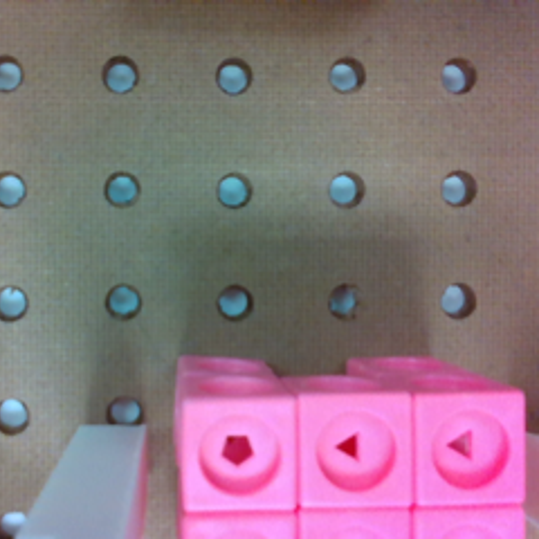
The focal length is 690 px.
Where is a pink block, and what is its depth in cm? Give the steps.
Location: (353, 427)
Opposite edges: (348, 378), (348, 506)
Size in the image = 506 − 378 = 128 px
Actual size ≈ 2.3 cm
Depth = focal length × actual size ÷ size in the image = 690 × 2.3 ÷ 128 = 12.4 cm
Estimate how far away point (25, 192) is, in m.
0.154
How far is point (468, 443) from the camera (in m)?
0.121
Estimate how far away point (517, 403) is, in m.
0.118
